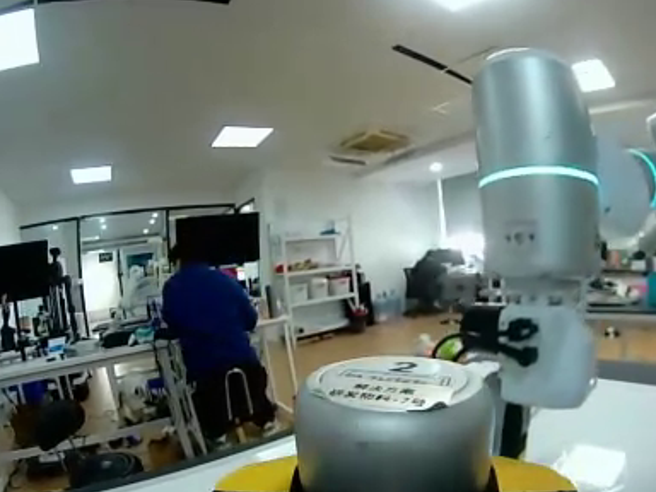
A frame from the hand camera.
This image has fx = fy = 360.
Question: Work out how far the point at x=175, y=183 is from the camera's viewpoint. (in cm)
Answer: roughly 539.4 centimetres

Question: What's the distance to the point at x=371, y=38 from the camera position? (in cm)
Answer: roughly 234.0 centimetres

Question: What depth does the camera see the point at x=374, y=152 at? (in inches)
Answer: roughly 198.2 inches

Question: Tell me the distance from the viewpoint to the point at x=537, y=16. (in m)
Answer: roughly 1.808 metres

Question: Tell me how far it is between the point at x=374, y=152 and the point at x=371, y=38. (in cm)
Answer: roughly 273.1 centimetres

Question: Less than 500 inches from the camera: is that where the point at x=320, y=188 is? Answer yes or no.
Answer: yes

